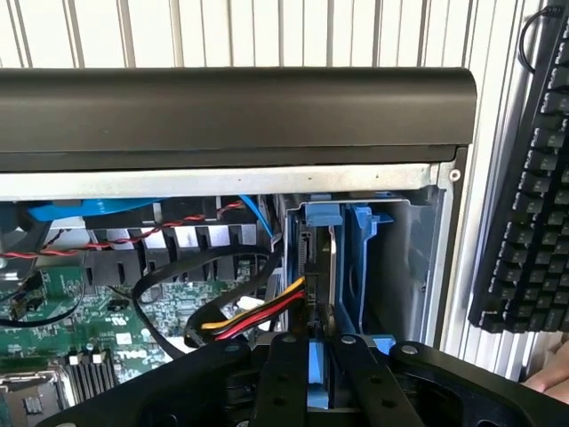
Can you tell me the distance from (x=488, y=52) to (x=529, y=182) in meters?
0.119

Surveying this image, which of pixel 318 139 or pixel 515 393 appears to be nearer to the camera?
pixel 515 393

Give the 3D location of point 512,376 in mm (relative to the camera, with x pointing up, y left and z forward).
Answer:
(-189, -271, 411)

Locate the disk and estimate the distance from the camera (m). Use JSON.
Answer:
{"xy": [330, 257], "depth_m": 0.175}

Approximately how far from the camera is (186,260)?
22.9 cm

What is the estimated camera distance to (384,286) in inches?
9.08

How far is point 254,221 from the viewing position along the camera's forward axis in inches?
8.69

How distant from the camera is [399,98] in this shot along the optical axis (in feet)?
0.447

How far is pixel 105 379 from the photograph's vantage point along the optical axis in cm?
33.8

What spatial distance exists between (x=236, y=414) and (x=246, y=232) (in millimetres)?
132

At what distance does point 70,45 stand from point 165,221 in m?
0.184

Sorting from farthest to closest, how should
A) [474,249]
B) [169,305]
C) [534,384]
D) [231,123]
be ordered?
[534,384] → [474,249] → [169,305] → [231,123]

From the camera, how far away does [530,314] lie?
34.2cm

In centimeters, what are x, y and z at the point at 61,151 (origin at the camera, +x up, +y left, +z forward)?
(2.5, 8.5, 13.2)

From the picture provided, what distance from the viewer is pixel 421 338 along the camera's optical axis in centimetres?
17.8

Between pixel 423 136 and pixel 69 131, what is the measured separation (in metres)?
0.137

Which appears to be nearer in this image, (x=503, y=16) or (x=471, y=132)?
(x=471, y=132)

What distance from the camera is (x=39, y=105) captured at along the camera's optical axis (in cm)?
12.7
